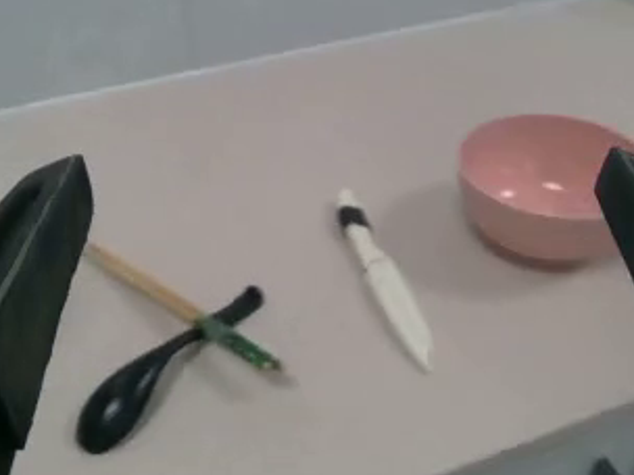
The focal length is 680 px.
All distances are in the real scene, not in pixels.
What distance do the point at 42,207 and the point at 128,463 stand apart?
34.3 cm

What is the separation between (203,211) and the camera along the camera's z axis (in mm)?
609

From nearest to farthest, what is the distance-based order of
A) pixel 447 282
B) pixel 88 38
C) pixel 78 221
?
pixel 78 221
pixel 447 282
pixel 88 38

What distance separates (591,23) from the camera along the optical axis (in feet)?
3.06

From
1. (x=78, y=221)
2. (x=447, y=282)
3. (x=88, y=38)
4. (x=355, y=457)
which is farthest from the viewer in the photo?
(x=88, y=38)

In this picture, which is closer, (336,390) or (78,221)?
(78,221)

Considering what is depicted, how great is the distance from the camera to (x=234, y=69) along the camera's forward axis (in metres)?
0.84

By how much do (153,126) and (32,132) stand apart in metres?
0.13

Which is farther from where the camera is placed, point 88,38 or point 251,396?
point 88,38

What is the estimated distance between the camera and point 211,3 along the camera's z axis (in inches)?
31.32

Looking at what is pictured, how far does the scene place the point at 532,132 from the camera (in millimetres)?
592

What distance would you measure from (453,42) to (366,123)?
0.24m

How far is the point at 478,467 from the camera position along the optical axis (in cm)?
41.3

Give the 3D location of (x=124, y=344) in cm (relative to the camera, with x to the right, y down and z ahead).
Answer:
(-13.9, 7.6, 48.3)

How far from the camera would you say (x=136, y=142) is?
2.326 feet

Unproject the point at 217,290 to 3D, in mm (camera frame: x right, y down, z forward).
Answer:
(-78, 41, 527)

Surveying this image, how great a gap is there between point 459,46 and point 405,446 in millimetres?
613

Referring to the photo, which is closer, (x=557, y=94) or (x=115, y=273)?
(x=115, y=273)

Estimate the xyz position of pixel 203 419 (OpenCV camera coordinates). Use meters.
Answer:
(-0.073, 0.116, 0.435)

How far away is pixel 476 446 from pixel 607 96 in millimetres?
523

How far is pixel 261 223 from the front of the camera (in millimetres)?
594

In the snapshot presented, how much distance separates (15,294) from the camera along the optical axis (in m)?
0.09

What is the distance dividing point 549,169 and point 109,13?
508 mm
